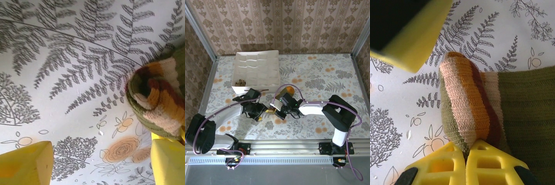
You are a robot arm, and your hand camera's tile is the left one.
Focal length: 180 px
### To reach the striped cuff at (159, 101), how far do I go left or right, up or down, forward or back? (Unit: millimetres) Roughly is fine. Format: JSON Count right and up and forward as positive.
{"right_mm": 31, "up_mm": 18, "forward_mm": 17}

